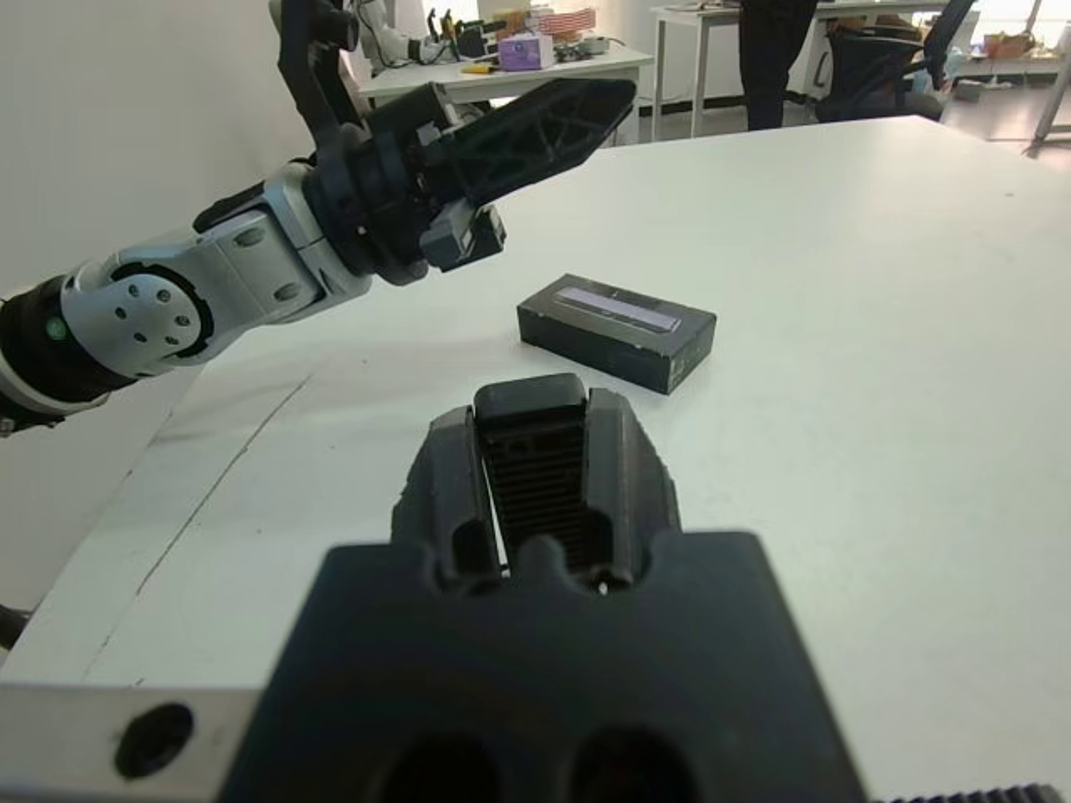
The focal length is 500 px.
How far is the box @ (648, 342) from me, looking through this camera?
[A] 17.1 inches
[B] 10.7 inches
[B]

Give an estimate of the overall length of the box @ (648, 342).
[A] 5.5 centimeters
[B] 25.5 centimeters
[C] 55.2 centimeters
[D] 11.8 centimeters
[D]

